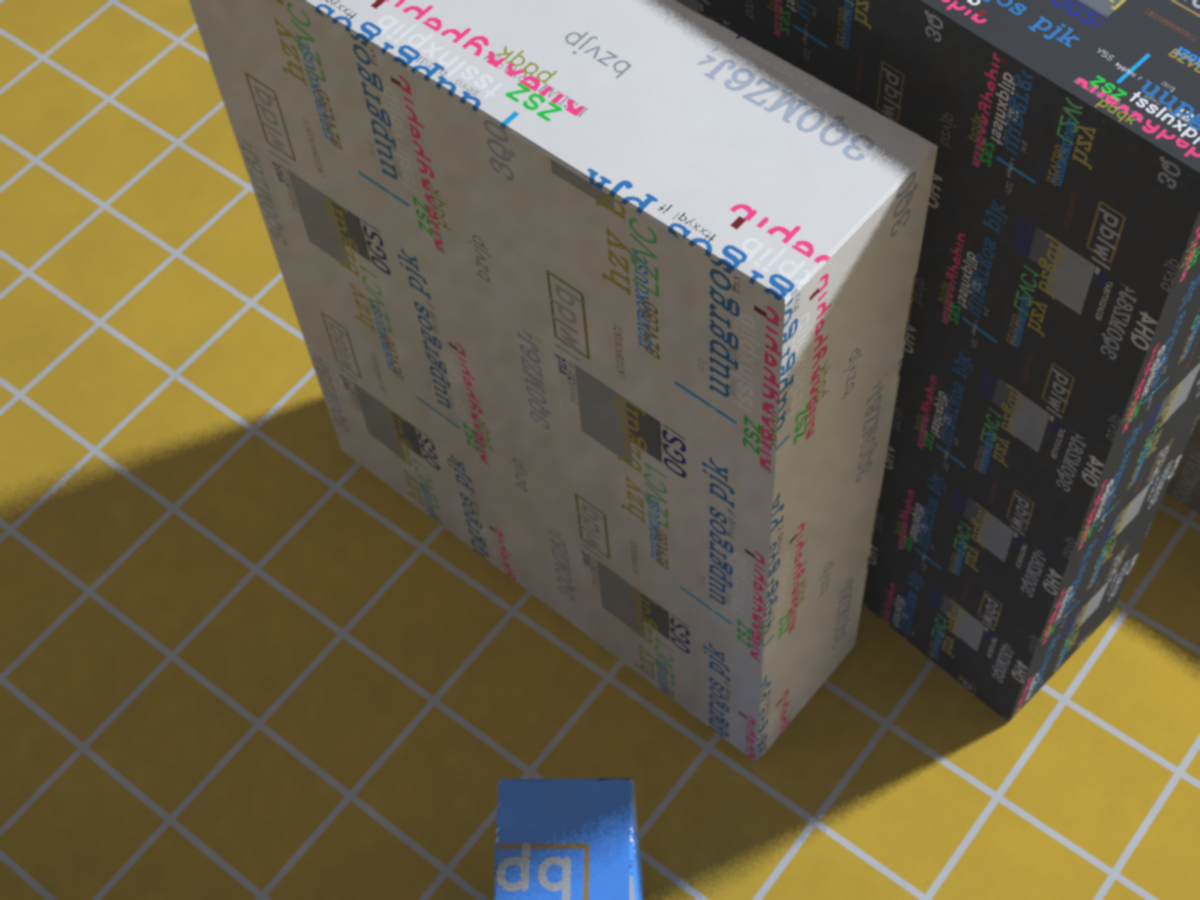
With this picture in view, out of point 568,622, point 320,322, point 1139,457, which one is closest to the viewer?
point 1139,457

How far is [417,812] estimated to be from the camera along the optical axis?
22.71 inches

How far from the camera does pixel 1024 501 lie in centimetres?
48.1

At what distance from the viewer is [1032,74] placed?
36.7 centimetres

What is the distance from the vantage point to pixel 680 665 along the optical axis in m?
0.563

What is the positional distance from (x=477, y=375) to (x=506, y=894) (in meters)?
0.147

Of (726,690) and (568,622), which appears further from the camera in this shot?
(568,622)

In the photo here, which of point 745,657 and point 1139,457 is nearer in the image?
point 1139,457

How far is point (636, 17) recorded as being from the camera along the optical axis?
40.7cm

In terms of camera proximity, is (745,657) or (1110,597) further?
(1110,597)

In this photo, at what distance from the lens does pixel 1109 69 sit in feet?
1.198

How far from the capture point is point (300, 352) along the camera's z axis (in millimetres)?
678

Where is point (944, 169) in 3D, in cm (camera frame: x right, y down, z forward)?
(8.1, -6.6, 41.0)

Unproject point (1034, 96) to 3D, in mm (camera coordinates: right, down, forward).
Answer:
(92, -75, 370)

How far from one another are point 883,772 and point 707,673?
0.243 ft

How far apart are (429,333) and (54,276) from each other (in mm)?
262

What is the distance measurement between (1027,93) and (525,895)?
0.810ft

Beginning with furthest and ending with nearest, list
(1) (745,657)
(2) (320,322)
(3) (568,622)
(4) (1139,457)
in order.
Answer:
(3) (568,622) > (2) (320,322) > (1) (745,657) > (4) (1139,457)

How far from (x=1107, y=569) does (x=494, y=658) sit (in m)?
0.208

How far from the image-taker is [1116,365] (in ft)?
1.345

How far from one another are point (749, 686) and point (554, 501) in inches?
3.25

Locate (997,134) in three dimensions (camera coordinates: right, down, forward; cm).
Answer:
(8.9, -7.0, 38.8)

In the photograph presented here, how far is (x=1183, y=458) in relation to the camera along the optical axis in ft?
1.980
